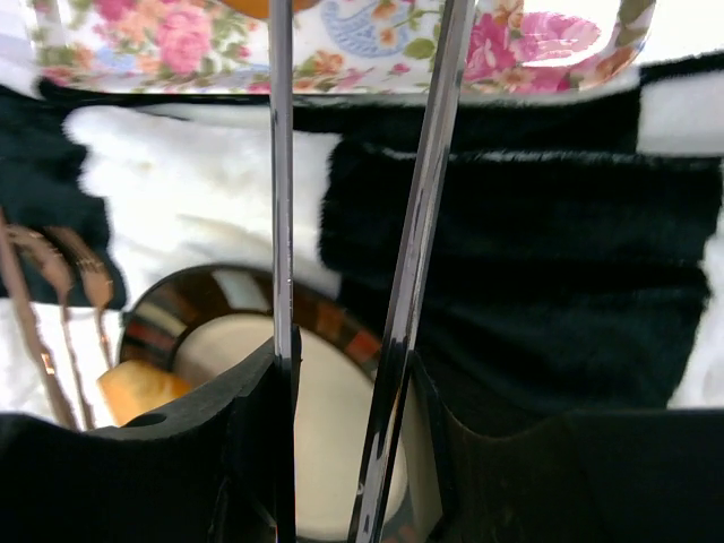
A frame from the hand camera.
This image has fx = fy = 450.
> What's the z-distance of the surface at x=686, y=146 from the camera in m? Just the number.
0.152
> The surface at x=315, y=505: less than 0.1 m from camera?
no
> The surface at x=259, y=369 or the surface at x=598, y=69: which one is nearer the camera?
surface at x=259, y=369
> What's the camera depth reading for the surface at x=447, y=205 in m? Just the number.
0.184
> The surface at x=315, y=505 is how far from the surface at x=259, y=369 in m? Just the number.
0.217
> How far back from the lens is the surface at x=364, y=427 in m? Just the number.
0.241
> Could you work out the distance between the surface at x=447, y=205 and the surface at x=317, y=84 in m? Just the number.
0.078
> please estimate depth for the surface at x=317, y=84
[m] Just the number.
0.195
